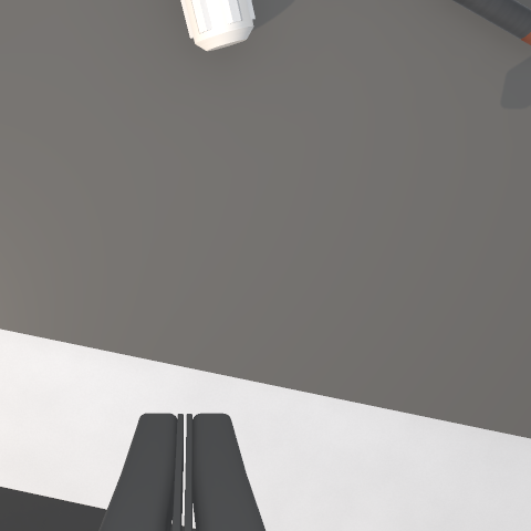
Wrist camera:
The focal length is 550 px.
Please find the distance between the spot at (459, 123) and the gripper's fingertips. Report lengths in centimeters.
The fingertips are 14.3 centimeters from the spot at (459, 123).
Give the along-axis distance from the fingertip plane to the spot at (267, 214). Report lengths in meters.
It's 0.087 meters.
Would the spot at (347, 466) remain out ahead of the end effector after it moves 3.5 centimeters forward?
Yes
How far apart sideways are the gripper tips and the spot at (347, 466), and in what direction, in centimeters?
Around 6.8 centimeters to the right.
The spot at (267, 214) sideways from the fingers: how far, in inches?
That's 1.1 inches to the right.
